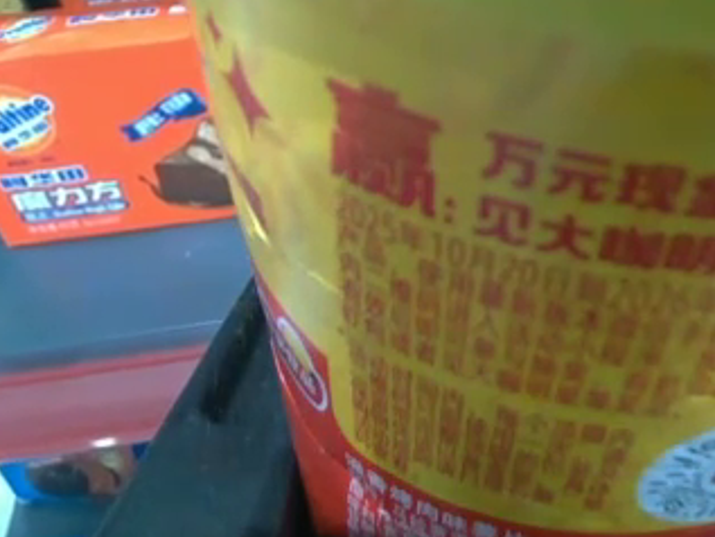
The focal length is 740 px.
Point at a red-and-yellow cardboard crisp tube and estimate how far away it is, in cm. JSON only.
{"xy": [671, 86], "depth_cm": 3.7}
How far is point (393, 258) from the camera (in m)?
0.049
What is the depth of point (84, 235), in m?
0.354
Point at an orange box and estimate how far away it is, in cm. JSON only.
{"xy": [59, 95], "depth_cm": 30.0}
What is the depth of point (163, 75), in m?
0.301
